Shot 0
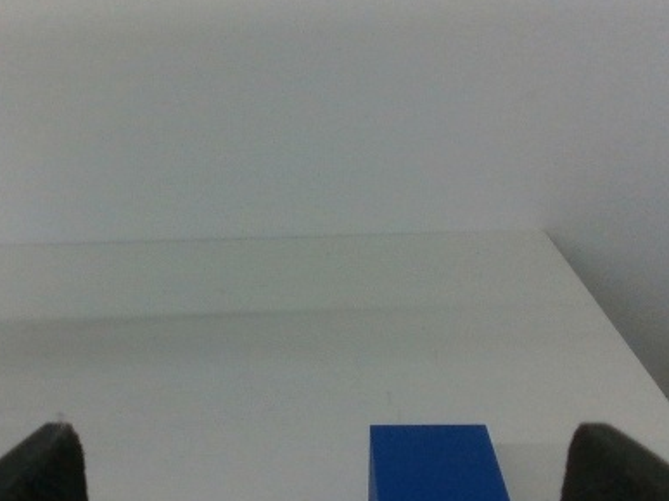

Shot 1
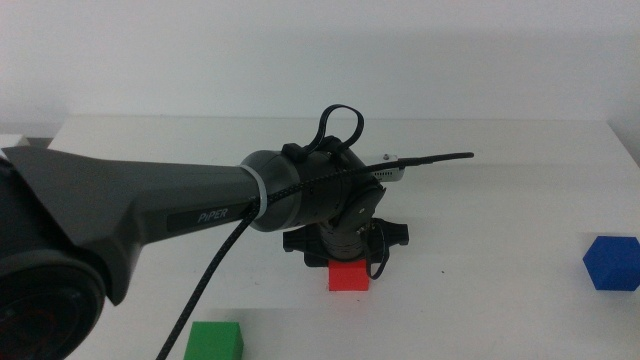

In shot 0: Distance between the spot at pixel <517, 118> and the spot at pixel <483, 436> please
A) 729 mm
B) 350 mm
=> B
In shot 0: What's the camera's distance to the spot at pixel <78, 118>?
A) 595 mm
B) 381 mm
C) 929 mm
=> A
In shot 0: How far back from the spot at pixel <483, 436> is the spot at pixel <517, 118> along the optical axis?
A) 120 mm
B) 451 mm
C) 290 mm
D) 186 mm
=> C
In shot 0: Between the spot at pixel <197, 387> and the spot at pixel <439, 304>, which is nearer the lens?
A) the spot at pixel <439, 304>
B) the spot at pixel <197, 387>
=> B
